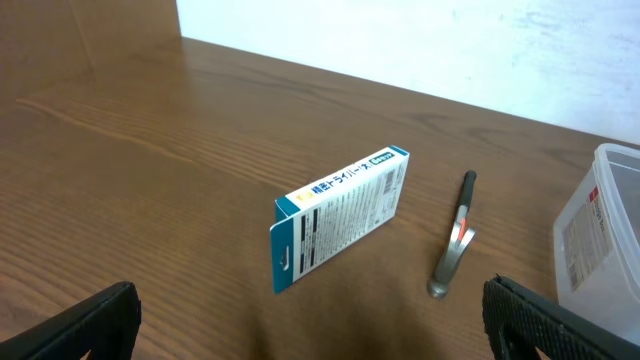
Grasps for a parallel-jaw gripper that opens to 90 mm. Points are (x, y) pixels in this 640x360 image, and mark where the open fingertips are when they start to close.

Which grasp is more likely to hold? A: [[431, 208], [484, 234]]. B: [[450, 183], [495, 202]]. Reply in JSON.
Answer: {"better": "A", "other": "off_balance"}

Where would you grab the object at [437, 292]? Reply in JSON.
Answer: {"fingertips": [[433, 210], [482, 237]]}

